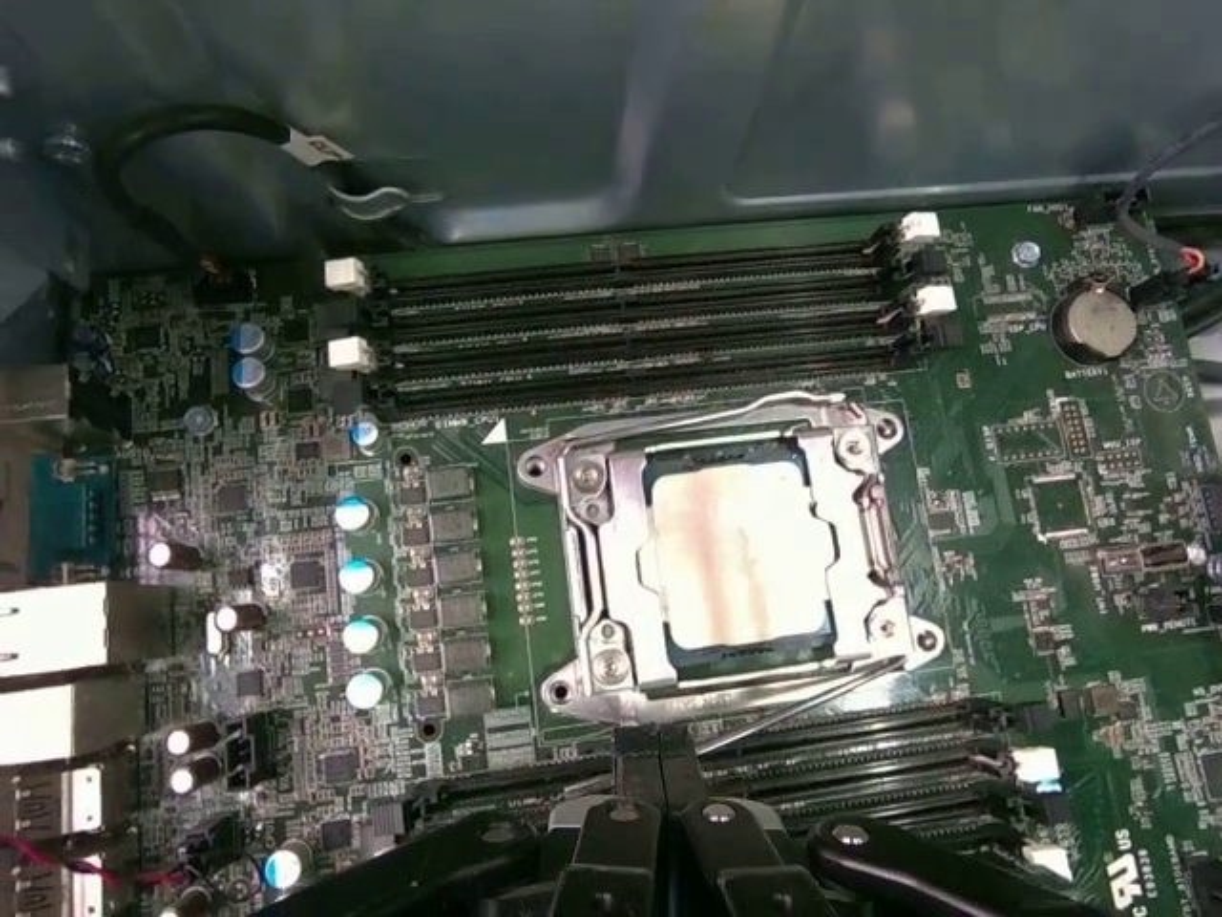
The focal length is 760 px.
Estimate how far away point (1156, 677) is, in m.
0.197
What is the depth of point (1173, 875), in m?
0.188
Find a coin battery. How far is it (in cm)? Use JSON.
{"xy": [1093, 321], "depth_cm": 20.8}
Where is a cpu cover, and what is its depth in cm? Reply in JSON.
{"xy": [594, 554], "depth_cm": 18.6}
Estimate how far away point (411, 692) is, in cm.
18.1
